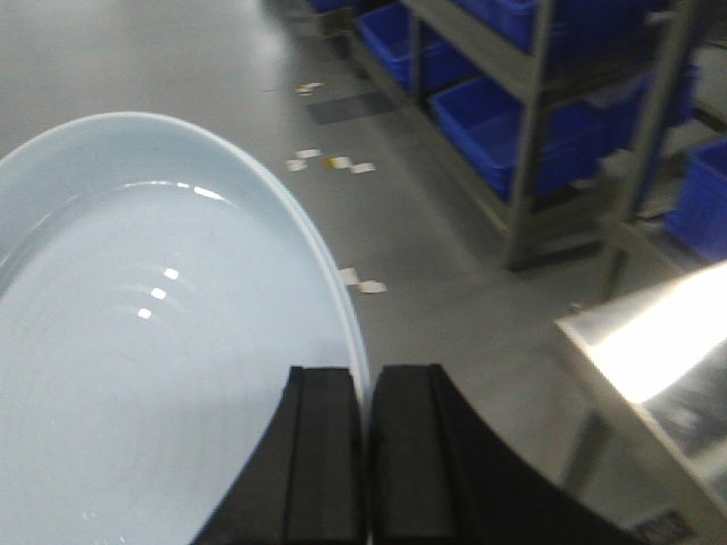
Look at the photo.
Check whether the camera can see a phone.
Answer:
no
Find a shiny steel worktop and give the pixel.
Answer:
[649, 342]
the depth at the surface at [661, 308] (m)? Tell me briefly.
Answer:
Roughly 0.50 m.
